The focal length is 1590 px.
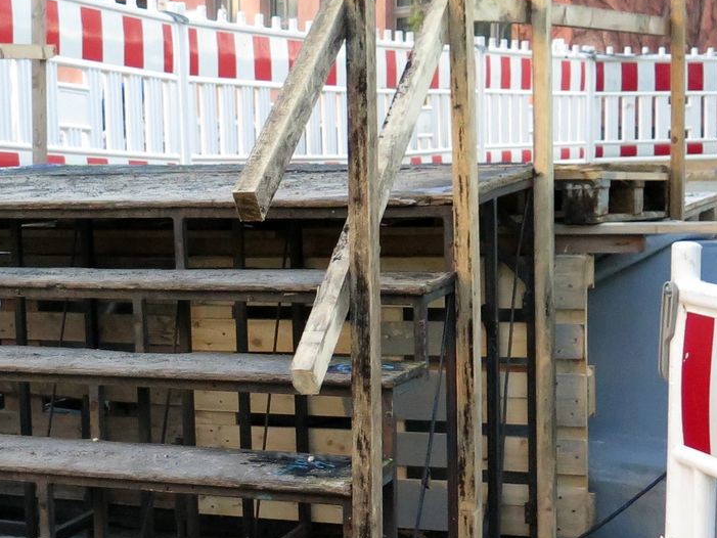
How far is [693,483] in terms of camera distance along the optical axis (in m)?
3.36

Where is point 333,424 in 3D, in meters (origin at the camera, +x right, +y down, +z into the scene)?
(-0.09, 0.57, 5.86)

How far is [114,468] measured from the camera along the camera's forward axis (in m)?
3.89

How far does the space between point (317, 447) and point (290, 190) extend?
1.31m

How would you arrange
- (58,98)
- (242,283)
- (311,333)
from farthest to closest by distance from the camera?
(58,98), (242,283), (311,333)

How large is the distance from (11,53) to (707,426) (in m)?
4.49

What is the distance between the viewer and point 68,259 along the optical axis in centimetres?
639

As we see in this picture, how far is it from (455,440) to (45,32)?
12.1ft

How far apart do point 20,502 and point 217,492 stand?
2.69 meters

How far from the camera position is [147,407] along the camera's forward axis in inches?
220

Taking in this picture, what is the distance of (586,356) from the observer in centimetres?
573

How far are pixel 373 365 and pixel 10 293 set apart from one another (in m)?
1.47

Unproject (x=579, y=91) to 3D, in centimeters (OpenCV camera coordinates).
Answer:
(231, -188, 1757)

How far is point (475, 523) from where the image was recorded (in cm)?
474

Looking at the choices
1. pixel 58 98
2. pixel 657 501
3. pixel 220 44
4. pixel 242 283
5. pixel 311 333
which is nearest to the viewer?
pixel 311 333

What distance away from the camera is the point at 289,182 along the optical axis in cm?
549

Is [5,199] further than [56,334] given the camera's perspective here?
No

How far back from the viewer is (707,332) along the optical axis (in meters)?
3.30

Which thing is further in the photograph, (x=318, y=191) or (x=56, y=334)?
(x=56, y=334)

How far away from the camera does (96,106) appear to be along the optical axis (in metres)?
8.64

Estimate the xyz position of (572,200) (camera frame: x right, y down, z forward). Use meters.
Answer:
(0.73, -0.23, 5.71)

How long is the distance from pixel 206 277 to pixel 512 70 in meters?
11.5
